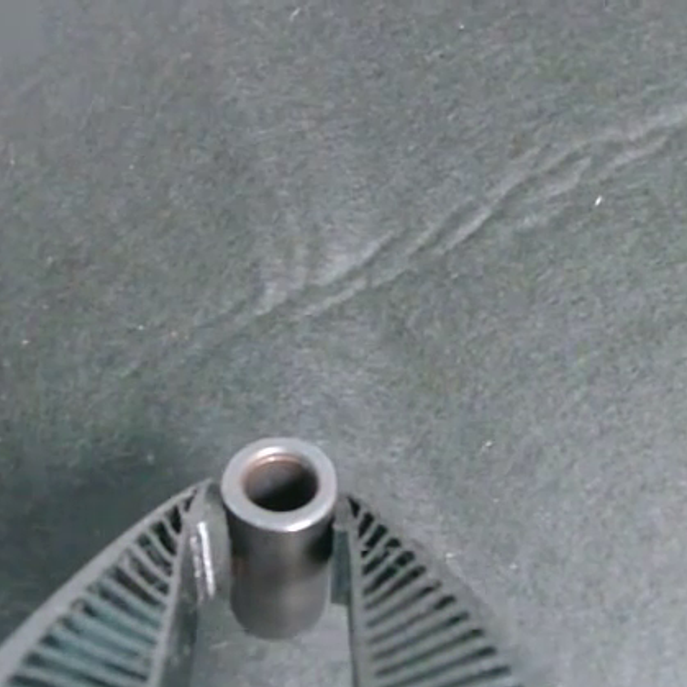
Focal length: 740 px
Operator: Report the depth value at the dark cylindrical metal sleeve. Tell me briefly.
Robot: Depth: 12.7 centimetres.
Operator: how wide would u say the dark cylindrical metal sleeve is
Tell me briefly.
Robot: The dark cylindrical metal sleeve: about 1.7 centimetres.
